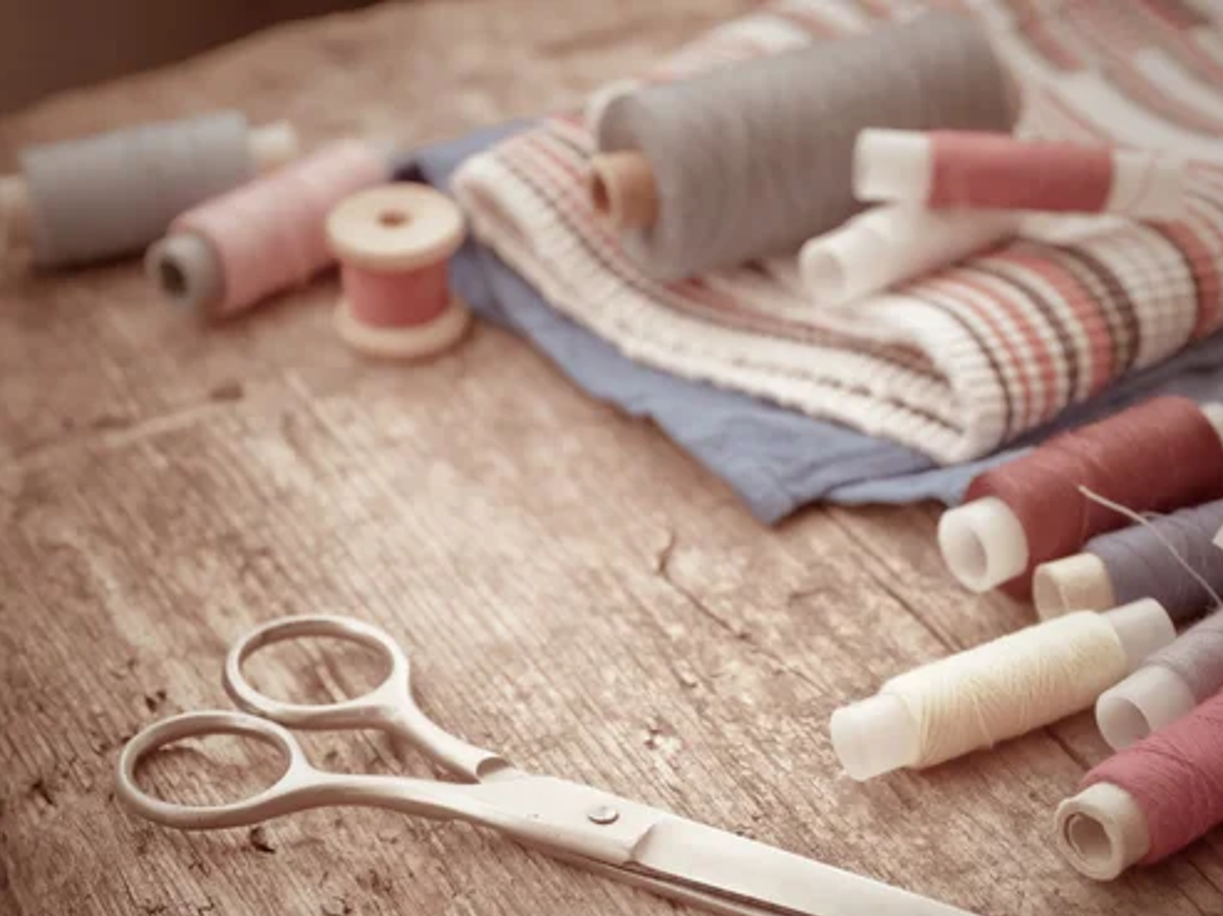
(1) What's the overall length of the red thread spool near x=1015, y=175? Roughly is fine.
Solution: approx. 3 inches
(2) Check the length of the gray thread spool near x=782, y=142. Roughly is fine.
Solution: approx. 4 inches
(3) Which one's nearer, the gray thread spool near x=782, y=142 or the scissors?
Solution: the scissors
